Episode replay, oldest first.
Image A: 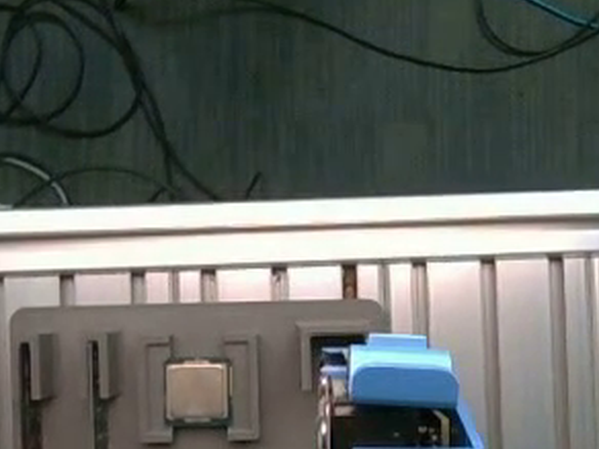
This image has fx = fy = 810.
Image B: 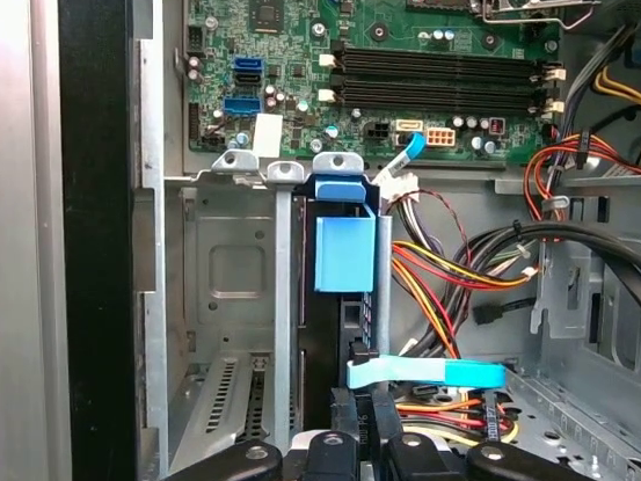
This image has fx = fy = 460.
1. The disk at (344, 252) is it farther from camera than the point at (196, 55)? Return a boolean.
False
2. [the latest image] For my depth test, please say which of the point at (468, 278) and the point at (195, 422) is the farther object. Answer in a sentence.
Of the point at (468, 278) and the point at (195, 422), the one sitting further away is the point at (468, 278).
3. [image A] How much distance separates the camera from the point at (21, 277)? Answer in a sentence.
The point at (21, 277) sits 46.4 cm from the camera.
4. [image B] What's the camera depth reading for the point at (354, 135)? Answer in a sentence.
In camera coordinates, the point at (354, 135) has a depth of 29.3 cm.
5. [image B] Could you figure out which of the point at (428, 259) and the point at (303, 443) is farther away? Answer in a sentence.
Of the point at (428, 259) and the point at (303, 443), the camera is farther from the point at (428, 259).
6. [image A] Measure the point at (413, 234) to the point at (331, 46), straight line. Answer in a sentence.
The estimated distance from the point at (331, 46) to the point at (413, 234) is 92.0 cm.
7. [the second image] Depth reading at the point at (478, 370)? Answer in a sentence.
Looking through the camera, the point at (478, 370) is about 16.3 cm away.
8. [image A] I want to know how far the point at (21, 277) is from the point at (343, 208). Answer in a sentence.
distance from the point at (21, 277) to the point at (343, 208) is roughly 18.5 cm
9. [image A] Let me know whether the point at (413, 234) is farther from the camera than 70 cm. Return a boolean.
False
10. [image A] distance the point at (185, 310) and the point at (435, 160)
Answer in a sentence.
Measured point to point, the point at (185, 310) and the point at (435, 160) are 92.2 cm apart.
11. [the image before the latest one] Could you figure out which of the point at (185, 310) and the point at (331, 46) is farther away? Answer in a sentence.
Out of the point at (185, 310) and the point at (331, 46), the one further from the camera is the point at (331, 46).
